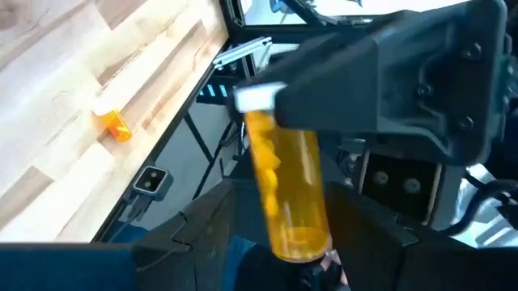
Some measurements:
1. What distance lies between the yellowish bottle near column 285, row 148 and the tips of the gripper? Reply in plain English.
I'd put it at 0.8 inches.
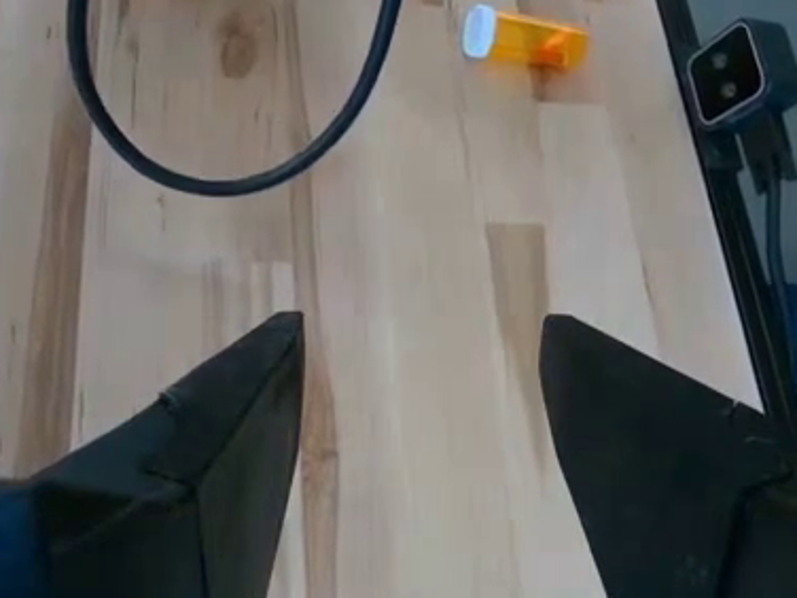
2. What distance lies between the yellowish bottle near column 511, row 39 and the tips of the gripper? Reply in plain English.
I'd put it at 11.2 inches.
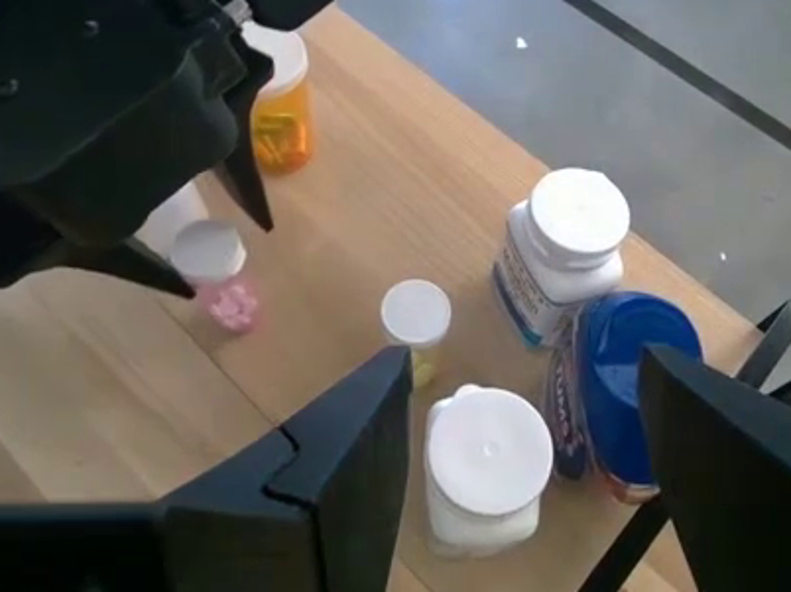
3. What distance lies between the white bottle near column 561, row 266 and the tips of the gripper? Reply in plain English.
I'd put it at 5.4 inches.
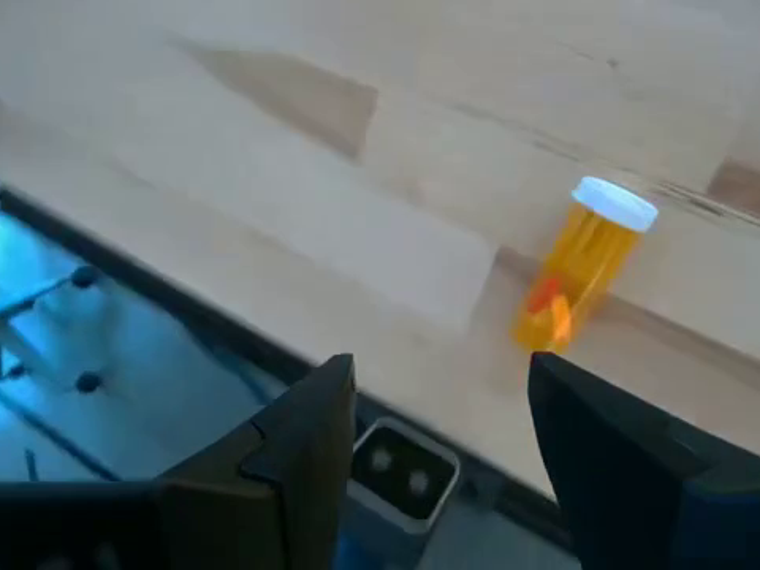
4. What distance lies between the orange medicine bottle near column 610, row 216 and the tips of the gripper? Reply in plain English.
I'd put it at 3.8 inches.
